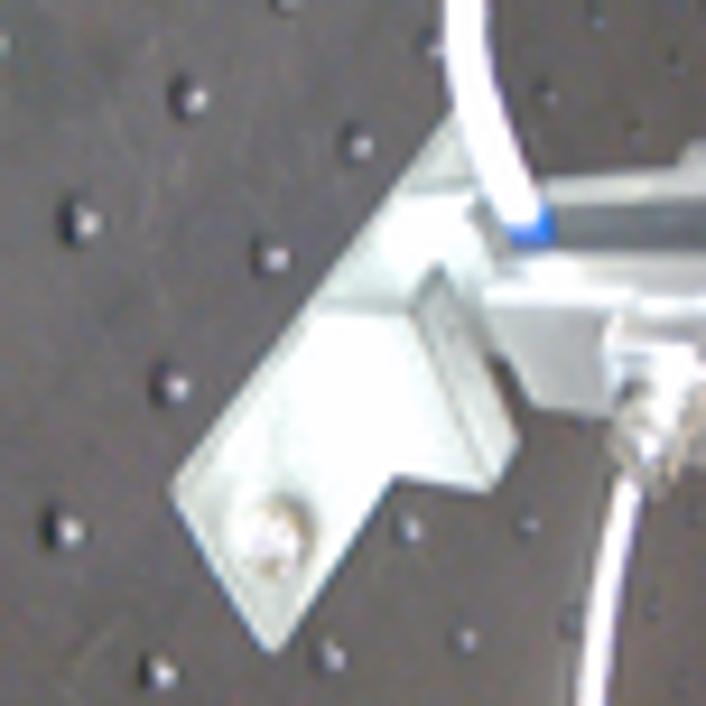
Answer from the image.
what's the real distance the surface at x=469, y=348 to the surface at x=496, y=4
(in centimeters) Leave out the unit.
7
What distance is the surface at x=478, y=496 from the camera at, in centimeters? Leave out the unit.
20
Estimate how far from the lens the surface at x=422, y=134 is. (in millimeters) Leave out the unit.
188
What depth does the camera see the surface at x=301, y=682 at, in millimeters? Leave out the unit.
173
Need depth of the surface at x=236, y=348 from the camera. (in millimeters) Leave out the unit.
163
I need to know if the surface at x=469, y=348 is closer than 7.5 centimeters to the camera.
No
